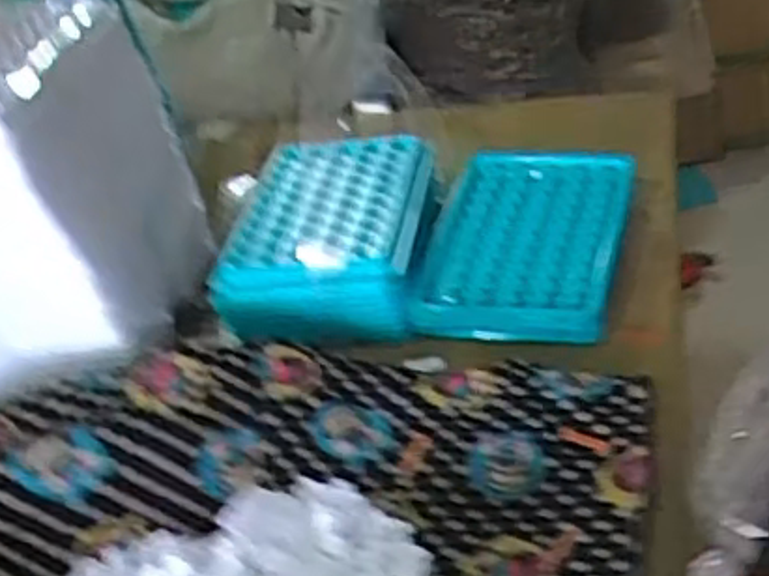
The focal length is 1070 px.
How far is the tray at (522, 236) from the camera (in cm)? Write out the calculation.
Opposite edges: (426, 248), (623, 248)
Real size ≈ 10.4 cm
Apparent size = 623 − 426 = 197 px
Depth = focal length × real size / apparent size = 1070 × 10.4 / 197 = 56.5 cm
